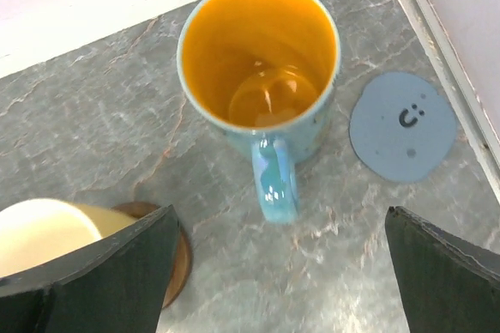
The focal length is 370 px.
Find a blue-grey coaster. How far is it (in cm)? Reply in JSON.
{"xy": [403, 117], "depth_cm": 29.6}
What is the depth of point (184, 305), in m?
0.29
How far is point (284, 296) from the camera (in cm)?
28.2
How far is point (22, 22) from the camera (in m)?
0.32
